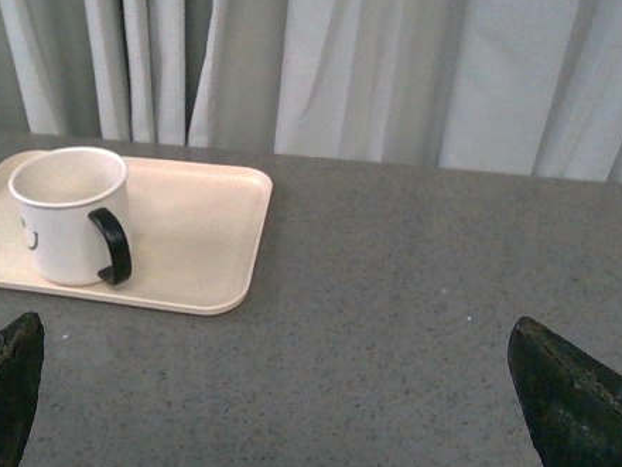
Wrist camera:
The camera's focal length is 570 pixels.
What's the end-to-end length of the mug near [71, 231], in centimeters? Leave out the unit. 11.9
I need the width of the mug near [71, 231]. [centimeters] Leave out the unit. 8.2
